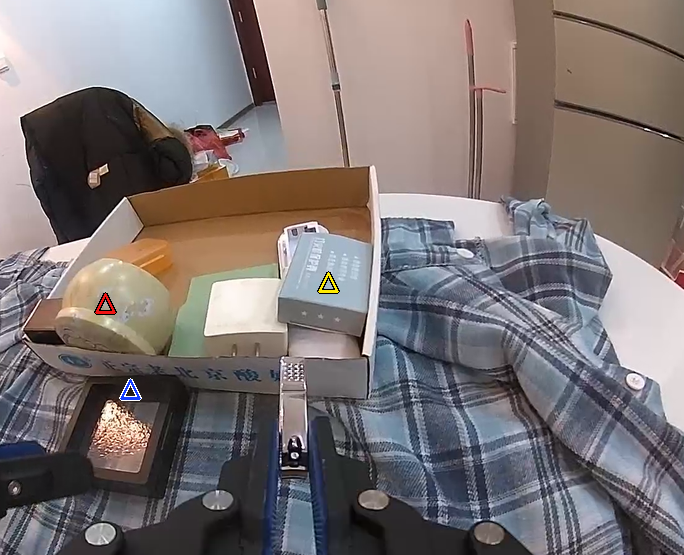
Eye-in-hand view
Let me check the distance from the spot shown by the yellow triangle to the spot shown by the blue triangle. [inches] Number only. 5.4
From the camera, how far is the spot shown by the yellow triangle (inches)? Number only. 8.1
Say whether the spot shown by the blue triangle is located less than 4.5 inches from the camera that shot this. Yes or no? No
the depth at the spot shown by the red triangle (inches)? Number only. 6.8
